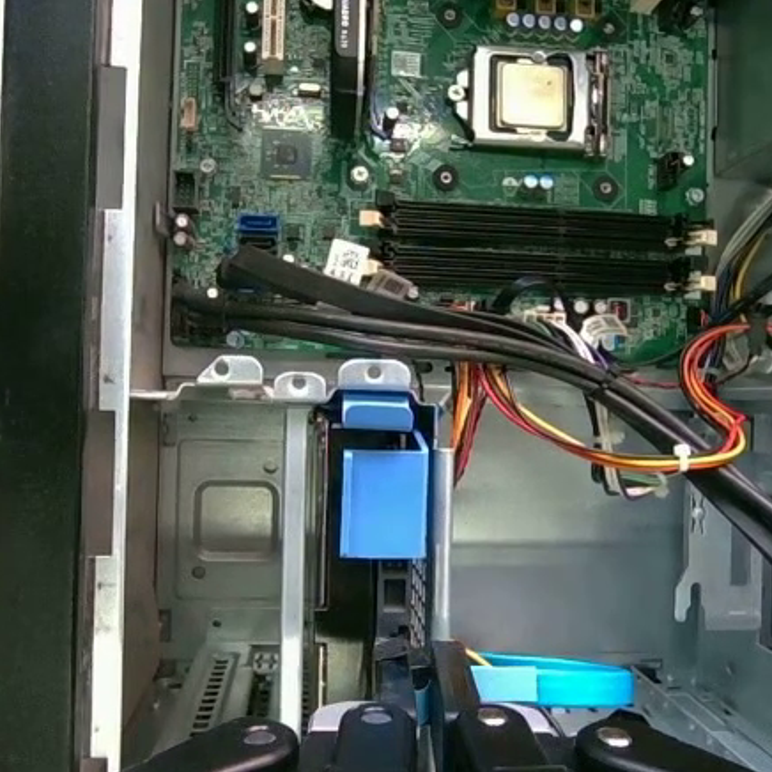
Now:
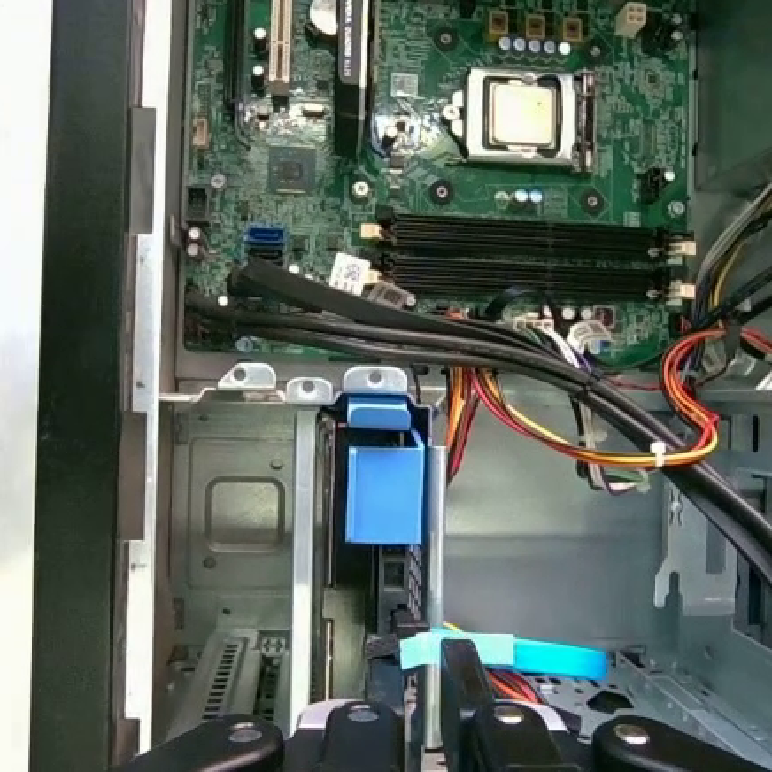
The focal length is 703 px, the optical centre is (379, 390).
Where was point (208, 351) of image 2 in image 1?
[196, 347]
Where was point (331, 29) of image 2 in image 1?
[328, 2]
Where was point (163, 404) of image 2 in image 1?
[140, 402]
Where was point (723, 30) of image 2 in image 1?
[744, 7]
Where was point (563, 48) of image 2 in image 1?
[575, 25]
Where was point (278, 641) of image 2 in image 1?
[272, 657]
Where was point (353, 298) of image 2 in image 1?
[350, 288]
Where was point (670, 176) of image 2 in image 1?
[689, 160]
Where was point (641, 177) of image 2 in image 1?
[658, 163]
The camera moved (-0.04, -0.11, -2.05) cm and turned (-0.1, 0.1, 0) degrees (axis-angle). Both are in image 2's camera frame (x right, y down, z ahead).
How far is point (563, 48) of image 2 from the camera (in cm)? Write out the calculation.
Match in image 1: (575, 25)
Lens distortion: small
With the camera's turn undone = (575, 25) rotated by (0.1, -0.1, 0) degrees = (574, 24)
Parallax in y = 24 − 48 = -24 px
Pixels from centre = 24 − 390 = -366 px
Depth = (focal length × move down − pixels from centre × move ahead) / parallax = (703 × (-0.11) − (-366) × (-2.05)) / (-24) = (-77.33 − 750.3) / (-24) = -827.63 / (-24) = 34.5 cm
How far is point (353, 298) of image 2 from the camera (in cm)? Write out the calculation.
Match in image 1: (350, 288)
Lens distortion: small
With the camera's turn undone = (350, 288) rotated by (0.1, -0.1, 0) degrees = (349, 287)
Parallax in y = 287 − 298 = -11 px
Pixels from centre = 287 − 390 = -103 px
Depth = (focal length × move down − pixels from centre × move ahead) / parallax = (703 × (-0.11) − (-103) × (-2.05)) / (-11) = (-77.33 − 211.15) / (-11) = -288.48 / (-11) = 26.2 cm
